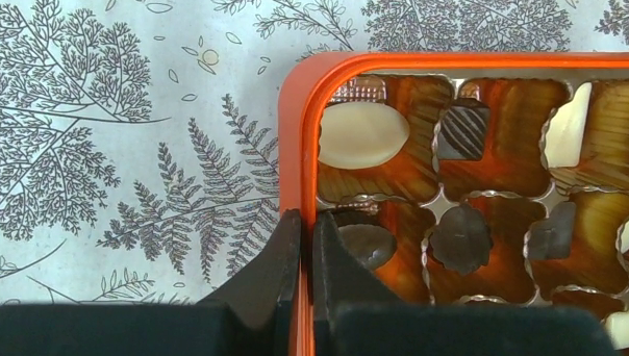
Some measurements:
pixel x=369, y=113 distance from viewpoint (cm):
16.3
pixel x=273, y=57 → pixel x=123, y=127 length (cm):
7.6
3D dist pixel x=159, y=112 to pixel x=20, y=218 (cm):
7.6
